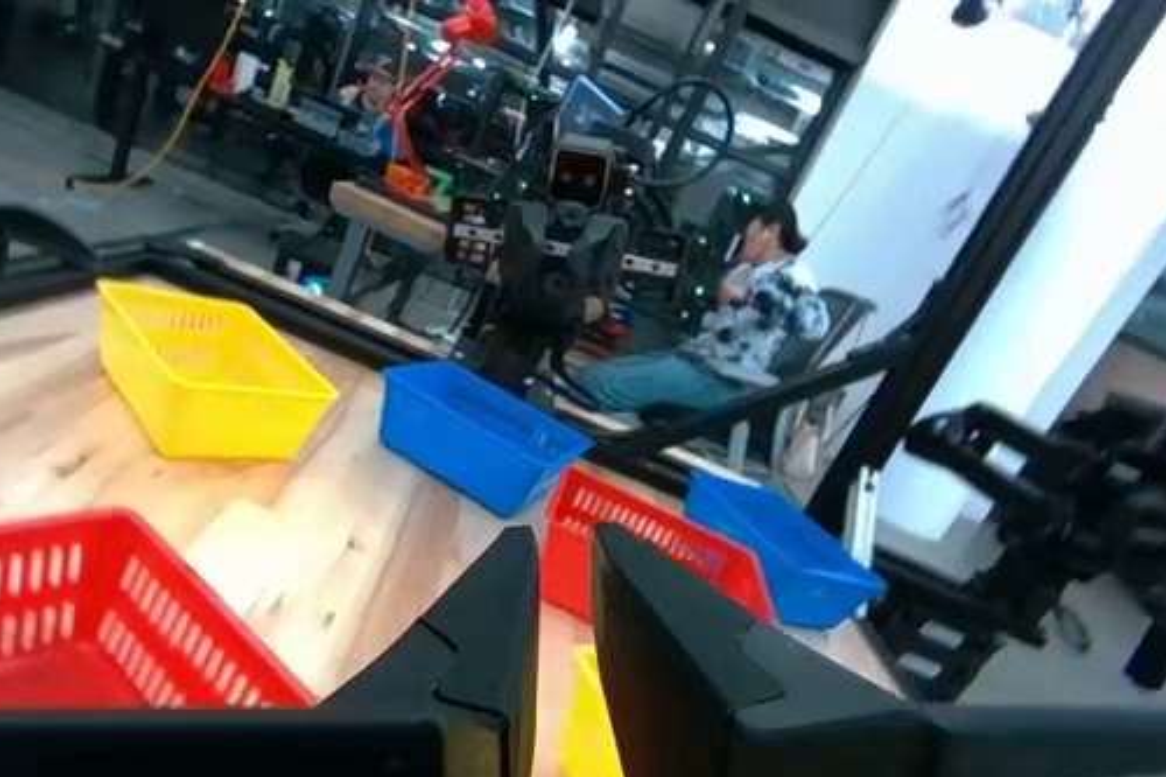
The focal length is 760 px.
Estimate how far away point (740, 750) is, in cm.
5.6
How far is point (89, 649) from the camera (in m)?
0.297
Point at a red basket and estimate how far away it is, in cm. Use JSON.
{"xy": [47, 614], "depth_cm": 28.6}
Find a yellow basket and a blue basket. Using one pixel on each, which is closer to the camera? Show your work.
Yellow basket: pixel (229, 397), depth ≈ 44.5 cm
Blue basket: pixel (819, 582), depth ≈ 58.6 cm
Compare the depths: 44.5 < 58.6
Closer to the camera: yellow basket
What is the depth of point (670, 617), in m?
0.075
